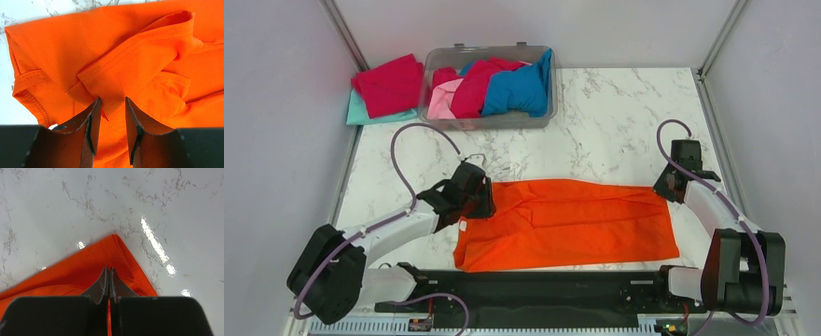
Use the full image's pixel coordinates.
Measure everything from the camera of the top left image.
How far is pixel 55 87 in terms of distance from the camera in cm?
15.6

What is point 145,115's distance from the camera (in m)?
0.097

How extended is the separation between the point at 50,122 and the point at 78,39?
0.338 feet

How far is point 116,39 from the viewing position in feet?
0.484

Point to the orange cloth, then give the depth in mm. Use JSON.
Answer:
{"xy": [140, 52], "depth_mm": 148}

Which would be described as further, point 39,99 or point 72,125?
point 39,99

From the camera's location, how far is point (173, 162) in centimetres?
3.6

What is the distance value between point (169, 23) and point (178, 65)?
0.057m

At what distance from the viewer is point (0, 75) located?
0.141 metres

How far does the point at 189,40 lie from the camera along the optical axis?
0.145 metres

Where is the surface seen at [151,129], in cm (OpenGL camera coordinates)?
(2.0, -2.3, -7.0)

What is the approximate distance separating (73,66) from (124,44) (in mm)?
57

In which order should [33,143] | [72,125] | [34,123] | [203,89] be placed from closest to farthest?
[33,143] → [72,125] → [34,123] → [203,89]

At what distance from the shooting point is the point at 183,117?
0.207 m

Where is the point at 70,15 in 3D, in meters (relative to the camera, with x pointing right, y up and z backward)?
(-0.040, 0.066, -0.133)

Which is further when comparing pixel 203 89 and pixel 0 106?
pixel 203 89

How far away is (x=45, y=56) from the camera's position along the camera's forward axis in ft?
0.425

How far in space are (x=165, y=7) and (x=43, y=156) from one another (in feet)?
0.606
